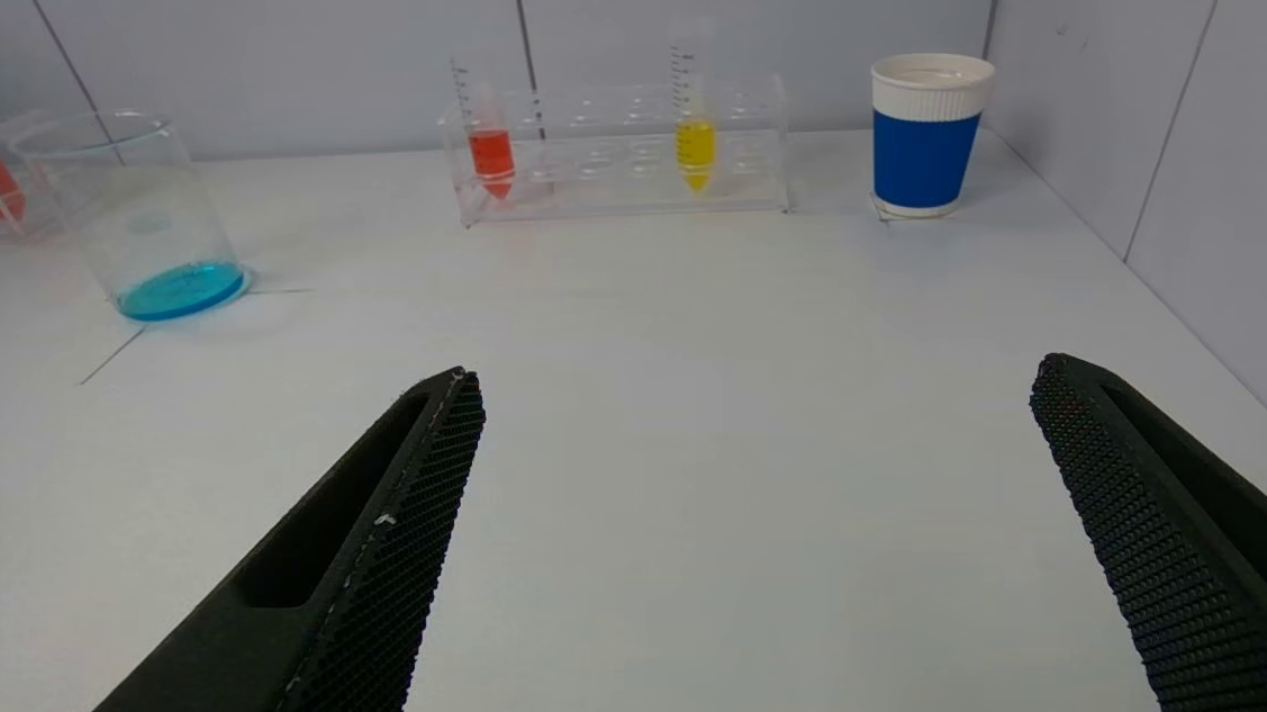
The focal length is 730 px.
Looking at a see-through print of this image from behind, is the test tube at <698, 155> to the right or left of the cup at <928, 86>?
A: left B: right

B

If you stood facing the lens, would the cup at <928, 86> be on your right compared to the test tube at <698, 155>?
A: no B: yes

A

